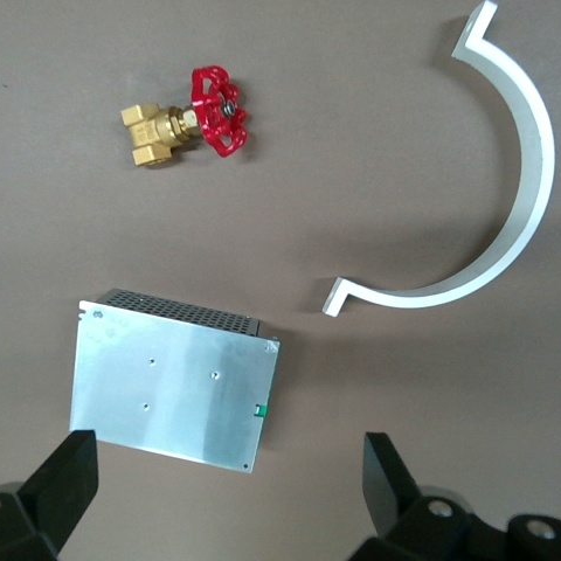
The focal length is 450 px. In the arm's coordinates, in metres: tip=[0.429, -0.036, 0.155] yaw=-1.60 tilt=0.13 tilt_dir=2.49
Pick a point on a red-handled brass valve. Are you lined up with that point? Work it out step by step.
Red-handled brass valve: pixel (188, 119)
Going straight down, the gripper lands at: (257, 345)
Gap right in the picture ≈ -0.038 m
Gap up in the picture ≈ 0.138 m
Picture right, in the arm's axes = (cos(yaw), sin(yaw)) = (cos(-1.60), sin(-1.60)) = (-0.029, -1.000)
Picture up, in the arm's axes = (-sin(yaw), cos(yaw)) = (1.000, -0.029)
Move = gap right · picture right + gap up · picture up = -0.038 · (-0.029, -1.000) + 0.138 · (1.000, -0.029) = (0.139, 0.034) m
Target = tip + move = (0.429, -0.036) + (0.139, 0.034) = (0.568, -0.002) m
Distance to move = √(0.139² + 0.034²) = 0.143 m
Lined up (within 0.02 m)? 0.143 ≥ 0.02, so no
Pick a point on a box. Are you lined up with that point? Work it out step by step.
Box: pixel (174, 392)
Going straight down, the gripper lands at: (257, 345)
Gap right in the picture ≈ -0.055 m
Gap up in the picture ≈ -0.032 m
Picture right, in the arm's axes = (cos(yaw), sin(yaw)) = (cos(-1.60), sin(-1.60)) = (-0.029, -1.000)
Picture up, in the arm's axes = (-sin(yaw), cos(yaw)) = (1.000, -0.029)
Move = gap right · picture right + gap up · picture up = -0.055 · (-0.029, -1.000) + (-0.032) · (1.000, -0.029) = (-0.030, 0.056) m
Target = tip + move = (0.429, -0.036) + (-0.030, 0.056) = (0.399, 0.020) m
Distance to move = √((-0.030)² + 0.056²) = 0.064 m
Lined up (within 0.02 m)? 0.064 ≥ 0.02, so no
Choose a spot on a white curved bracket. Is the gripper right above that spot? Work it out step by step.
White curved bracket: pixel (512, 223)
Going straight down, the gripper lands at: (257, 345)
Gap right in the picture ≈ 0.161 m
Gap up in the picture ≈ 0.073 m
Picture right, in the arm's axes = (cos(yaw), sin(yaw)) = (cos(-1.60), sin(-1.60)) = (-0.029, -1.000)
Picture up, in the arm's axes = (-sin(yaw), cos(yaw)) = (1.000, -0.029)
Move = gap right · picture right + gap up · picture up = 0.161 · (-0.029, -1.000) + 0.073 · (1.000, -0.029) = (0.068, -0.163) m
Target = tip + move = (0.429, -0.036) + (0.068, -0.163) = (0.497, -0.199) m
Distance to move = √(0.068² + (-0.163)²) = 0.177 m
Lined up (within 0.02 m)? 0.177 ≥ 0.02, so no
